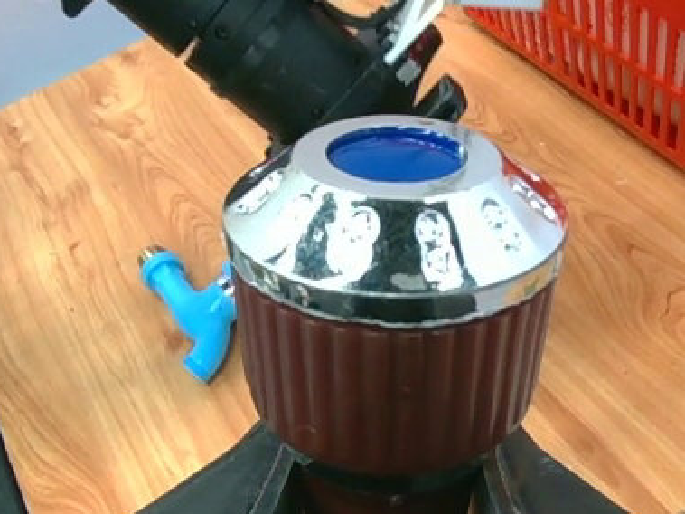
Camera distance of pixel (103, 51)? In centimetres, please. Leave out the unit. 78.0
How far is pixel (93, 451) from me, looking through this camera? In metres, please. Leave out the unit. 0.445
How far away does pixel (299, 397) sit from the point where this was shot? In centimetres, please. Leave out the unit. 8.4
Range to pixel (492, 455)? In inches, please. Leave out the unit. 4.0
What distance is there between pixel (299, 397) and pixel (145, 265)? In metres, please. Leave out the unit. 0.433
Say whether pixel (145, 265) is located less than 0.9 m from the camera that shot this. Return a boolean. true
